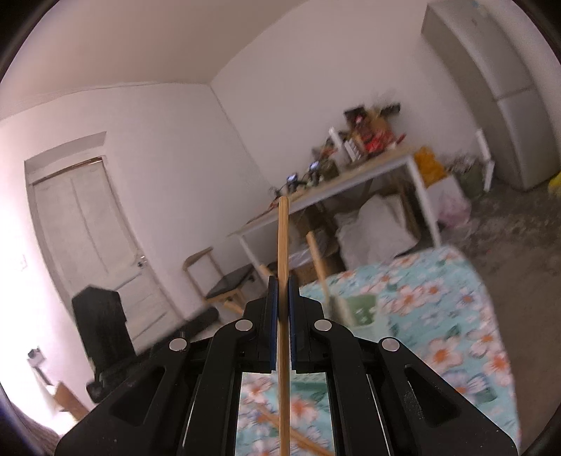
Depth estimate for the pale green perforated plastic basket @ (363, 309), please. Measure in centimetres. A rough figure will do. Around 23 cm.
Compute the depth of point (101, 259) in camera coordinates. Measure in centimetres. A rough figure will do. 122 cm from the camera.
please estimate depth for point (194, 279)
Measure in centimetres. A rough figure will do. 160 cm from the camera.
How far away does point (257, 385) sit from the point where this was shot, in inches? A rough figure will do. Estimated at 13 in.
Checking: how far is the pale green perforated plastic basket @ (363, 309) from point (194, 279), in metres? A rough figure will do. I get 1.63 m.
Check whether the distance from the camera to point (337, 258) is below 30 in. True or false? False.
